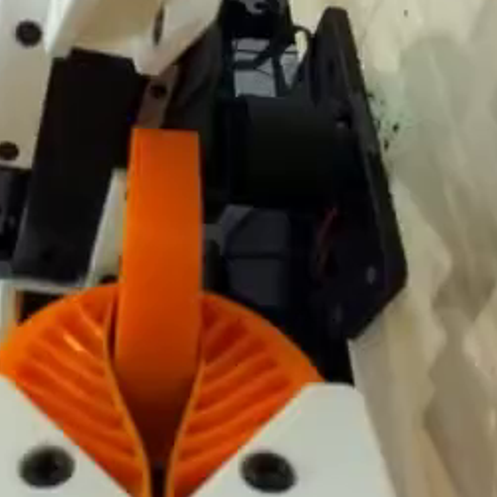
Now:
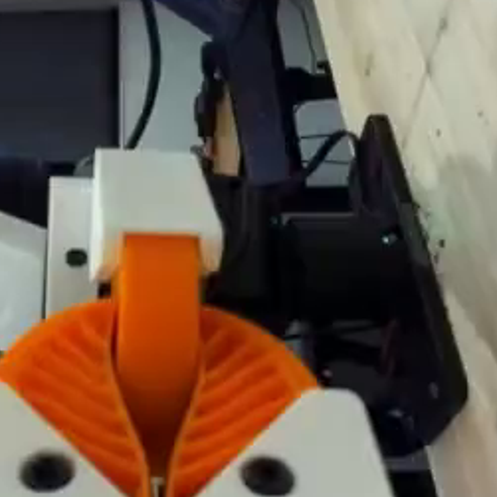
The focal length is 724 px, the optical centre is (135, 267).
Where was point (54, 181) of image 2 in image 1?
out of view
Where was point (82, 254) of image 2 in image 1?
[36, 29]
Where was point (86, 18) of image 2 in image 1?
out of view
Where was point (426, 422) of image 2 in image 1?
[356, 313]
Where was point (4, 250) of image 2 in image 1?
out of view
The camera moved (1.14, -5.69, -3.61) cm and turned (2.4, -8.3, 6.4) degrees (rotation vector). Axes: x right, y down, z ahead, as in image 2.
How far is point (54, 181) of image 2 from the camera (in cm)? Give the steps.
Same point in image 1: out of view, so can't triangulate
Depth by eye ≈ 25.5 cm
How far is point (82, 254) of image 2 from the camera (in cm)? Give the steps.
Same point in image 1: (36, 29)
Lens distortion: small
Corrected for the turn = (36, 29) rotated by (-2.4, 8.3, -6.4) degrees = (118, 71)
Parallax in y = 71 - 254 = -183 px
Pixels from centre = 71 - 267 = -196 px
Depth = (focal length · move down - pixels from centre · move ahead) / parallax = (724 · (-5.69) - (-196) · (-3.61)) / (-183) = (-4119.56 - 707.56) / (-183) = -4827.12 / (-183) = 26.4 cm
